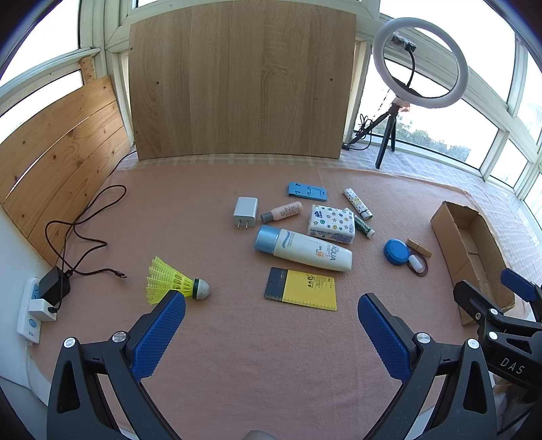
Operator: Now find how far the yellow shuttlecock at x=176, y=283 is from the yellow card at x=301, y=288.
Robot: About 163 millimetres.
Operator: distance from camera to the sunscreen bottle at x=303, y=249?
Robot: About 287 millimetres.
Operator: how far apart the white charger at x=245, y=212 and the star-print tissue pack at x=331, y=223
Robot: About 137 millimetres.
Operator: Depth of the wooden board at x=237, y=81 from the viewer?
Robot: About 377 millimetres.
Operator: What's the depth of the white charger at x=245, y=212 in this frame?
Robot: About 329 millimetres.
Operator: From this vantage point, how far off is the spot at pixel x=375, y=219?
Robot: About 372 millimetres.
